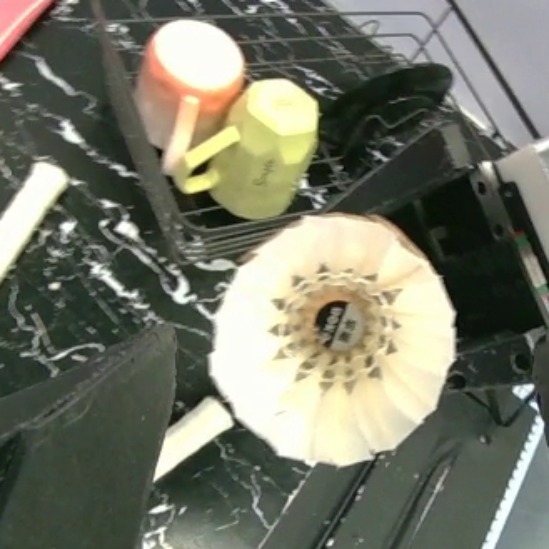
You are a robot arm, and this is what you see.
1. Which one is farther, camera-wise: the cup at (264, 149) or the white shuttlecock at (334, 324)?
the cup
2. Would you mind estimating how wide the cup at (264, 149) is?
3.1 inches
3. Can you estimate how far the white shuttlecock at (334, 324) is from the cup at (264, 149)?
13.7 inches
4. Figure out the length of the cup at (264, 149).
4.9 inches
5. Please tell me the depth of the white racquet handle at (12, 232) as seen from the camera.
20.0 inches
